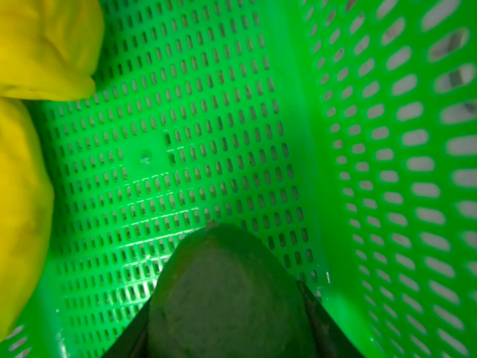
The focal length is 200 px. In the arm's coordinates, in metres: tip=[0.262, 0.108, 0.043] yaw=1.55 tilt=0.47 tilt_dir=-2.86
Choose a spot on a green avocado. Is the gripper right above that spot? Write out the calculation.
Green avocado: at (206, 307)
Where the gripper would land: (240, 268)
Error right in the picture ≈ -0.004 m
Error up in the picture ≈ 0.014 m, ignoring height (the point only appears below the landing spot because of the viewpoint)
Picture right, in the arm's axes = (cos(yaw), sin(yaw)) = (cos(1.55), sin(1.55)) = (0.021, 1.000)
Picture up, in the arm's axes = (-sin(yaw), cos(yaw)) = (-1.000, 0.021)
Move = error right · picture right + error up · picture up = -0.004 · (0.021, 1.000) + 0.014 · (-1.000, 0.021) = (-0.014, -0.004) m
Target = tip + move = (0.262, 0.108) + (-0.014, -0.004) = (0.248, 0.104) m
Distance to move = √((-0.014)² + (-0.004)²) = 0.015 m
Lined up (within 0.02 m)? 0.015 < 0.02, so yes
